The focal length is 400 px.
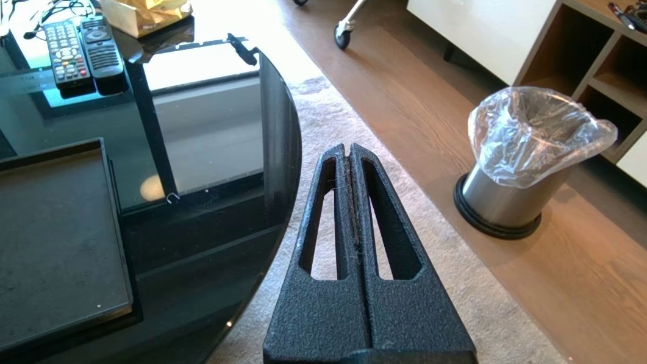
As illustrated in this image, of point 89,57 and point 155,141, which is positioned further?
point 89,57

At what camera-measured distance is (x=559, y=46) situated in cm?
123.2

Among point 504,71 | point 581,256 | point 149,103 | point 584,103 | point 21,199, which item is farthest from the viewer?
point 504,71

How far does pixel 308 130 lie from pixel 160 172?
31.34 inches

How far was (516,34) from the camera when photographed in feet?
4.131

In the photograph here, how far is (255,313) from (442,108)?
97.1 cm

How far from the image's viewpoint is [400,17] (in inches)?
73.72

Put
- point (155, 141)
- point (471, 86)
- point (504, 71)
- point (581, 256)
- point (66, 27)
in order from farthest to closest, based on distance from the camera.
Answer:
1. point (471, 86)
2. point (504, 71)
3. point (581, 256)
4. point (66, 27)
5. point (155, 141)

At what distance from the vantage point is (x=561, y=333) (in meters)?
0.873

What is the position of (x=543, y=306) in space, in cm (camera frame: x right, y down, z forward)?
(50.0, 28.4, 91.2)

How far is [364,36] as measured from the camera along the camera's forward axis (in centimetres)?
171.2

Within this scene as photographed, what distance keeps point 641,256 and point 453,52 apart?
3.284ft

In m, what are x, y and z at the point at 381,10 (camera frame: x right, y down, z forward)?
(0.276, -0.825, 1.905)

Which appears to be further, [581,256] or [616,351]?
[581,256]

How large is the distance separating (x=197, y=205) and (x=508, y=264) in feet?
2.672

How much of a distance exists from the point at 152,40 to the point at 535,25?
1086 millimetres

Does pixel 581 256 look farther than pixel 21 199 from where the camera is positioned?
Yes

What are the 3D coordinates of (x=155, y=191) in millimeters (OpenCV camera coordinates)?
(-199, 12, 462)

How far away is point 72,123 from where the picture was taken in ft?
1.733

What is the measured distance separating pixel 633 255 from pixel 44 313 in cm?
125.6

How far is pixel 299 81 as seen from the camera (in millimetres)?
1430

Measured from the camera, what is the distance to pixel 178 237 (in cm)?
42.3

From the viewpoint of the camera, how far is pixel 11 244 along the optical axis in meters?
0.397
